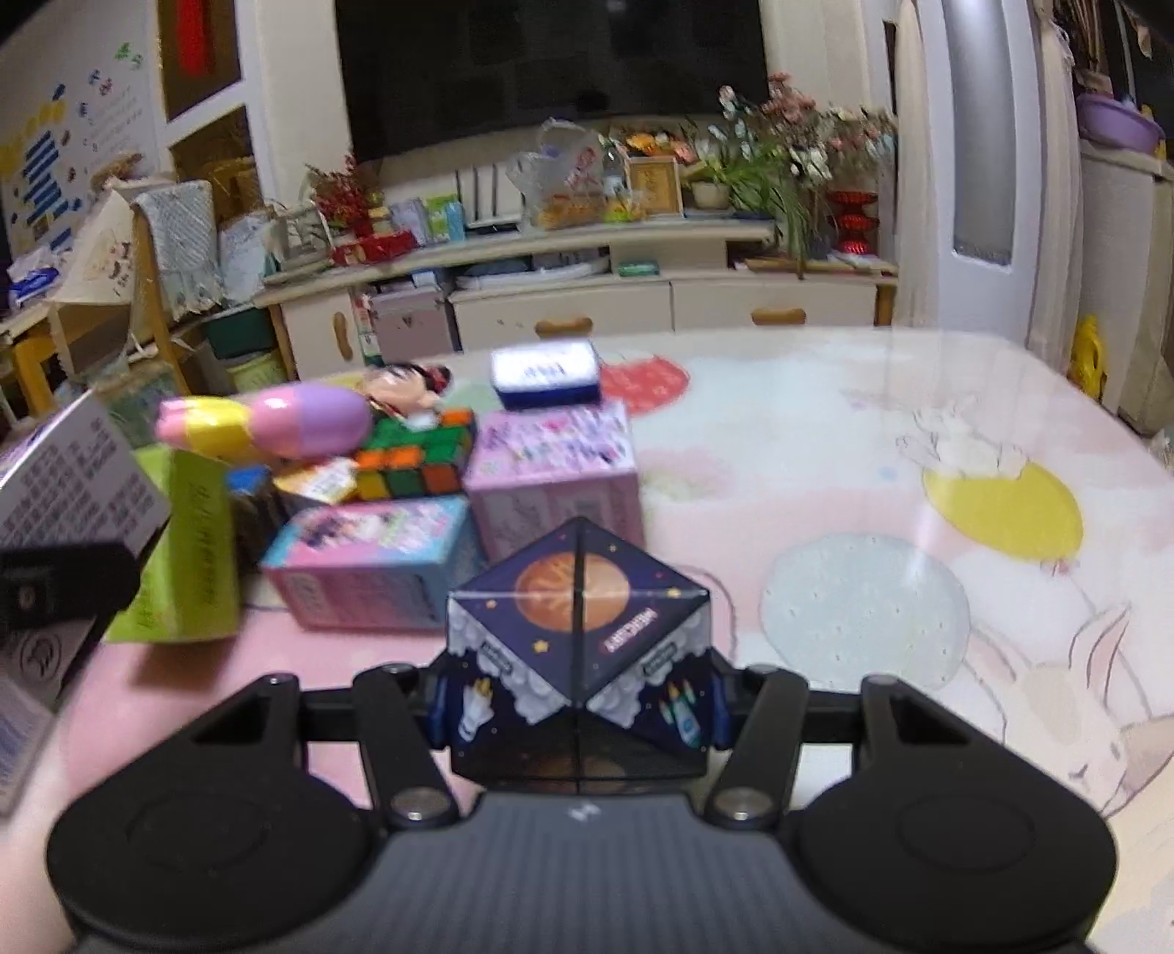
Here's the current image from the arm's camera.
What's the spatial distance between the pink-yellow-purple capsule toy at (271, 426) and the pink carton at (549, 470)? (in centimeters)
I'd say 15.3 cm.
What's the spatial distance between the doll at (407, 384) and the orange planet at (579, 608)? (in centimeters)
I'd say 25.3 cm.
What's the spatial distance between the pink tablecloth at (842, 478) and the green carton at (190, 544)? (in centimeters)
I'd say 29.4 cm.
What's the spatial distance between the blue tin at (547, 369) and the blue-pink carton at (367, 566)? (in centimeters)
I'd say 11.6 cm.
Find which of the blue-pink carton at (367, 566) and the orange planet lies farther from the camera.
That would be the blue-pink carton.
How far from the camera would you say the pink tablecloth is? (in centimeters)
Estimated at 24.6 cm.
